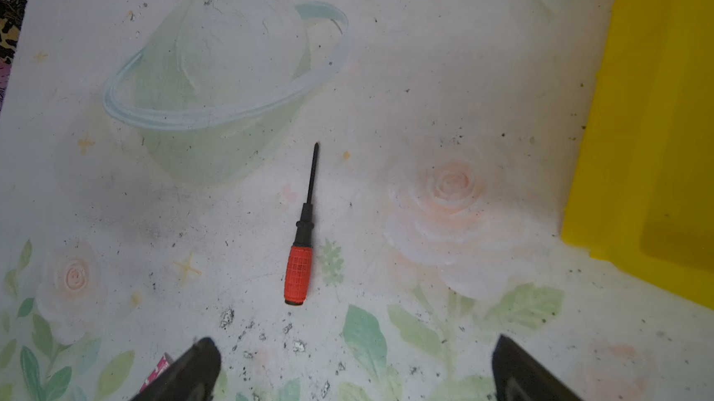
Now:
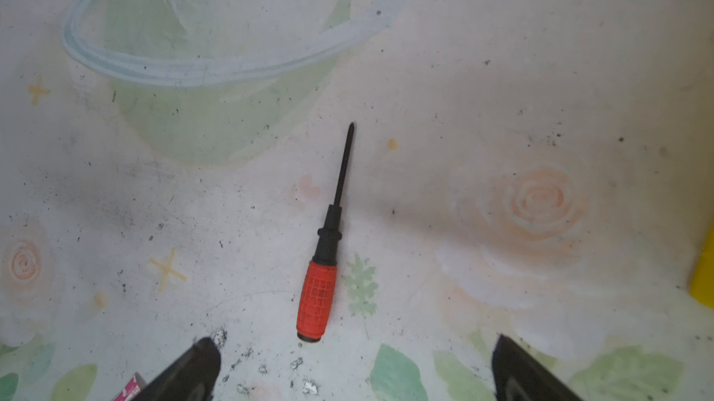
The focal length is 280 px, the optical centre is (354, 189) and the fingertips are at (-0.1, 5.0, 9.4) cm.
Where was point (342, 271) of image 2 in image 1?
[316, 252]
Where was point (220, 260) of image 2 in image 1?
[226, 255]
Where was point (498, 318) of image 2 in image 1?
[432, 274]
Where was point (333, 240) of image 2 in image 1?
[307, 228]
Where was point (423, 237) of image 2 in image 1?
[373, 220]
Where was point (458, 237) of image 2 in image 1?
[398, 217]
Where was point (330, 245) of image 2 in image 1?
[305, 231]
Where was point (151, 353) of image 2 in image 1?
[176, 336]
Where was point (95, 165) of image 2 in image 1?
[130, 194]
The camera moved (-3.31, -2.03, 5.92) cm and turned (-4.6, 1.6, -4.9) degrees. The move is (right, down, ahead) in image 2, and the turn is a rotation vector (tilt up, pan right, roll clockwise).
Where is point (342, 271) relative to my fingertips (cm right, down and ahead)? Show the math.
In image 1: (316, 252)
Lens distortion: small
Corrected for the turn = (316, 252) rotated by (4.6, -1.6, 4.9) degrees = (304, 225)
Parallax in y = 225 - 271 = -46 px
Pixels from centre = 225 - 189 = 36 px
Depth = (focal length * move down - pixels from centre * move ahead) / parallax = (280 * (-2.03) - 36 * 5.92) / (-46) = (-568.4 - 213.12) / (-46) = -781.52 / (-46) = 17.0 cm
Right of the camera: about -0.7 cm
Down from the camera: about 4.6 cm
Offset = (right, down, depth) - fingertips = (-0.7, 4.6, 17.0) - (-0.1, 5.0, 9.4) = (-0.6, -0.4, 7.6) cm
Between the fingers? no
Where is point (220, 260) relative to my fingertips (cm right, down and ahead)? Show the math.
In image 1: (226, 255)
Lens distortion: small
Corrected for the turn = (226, 255) rotated by (4.6, -1.6, 4.9) degrees = (214, 221)
Parallax in y = 221 - 260 = -39 px
Pixels from centre = 221 - 189 = 32 px
Depth = (focal length * move down - pixels from centre * move ahead) / parallax = (280 * (-2.03) - 32 * 5.92) / (-39) = (-568.4 - 189.44) / (-39) = -757.84 / (-39) = 19.4 cm
Right of the camera: about -9.3 cm
Down from the camera: about 4.6 cm
Offset = (right, down, depth) - fingertips = (-9.3, 4.6, 19.4) - (-0.1, 5.0, 9.4) = (-9.2, -0.4, 10.0) cm
Between the fingers? no
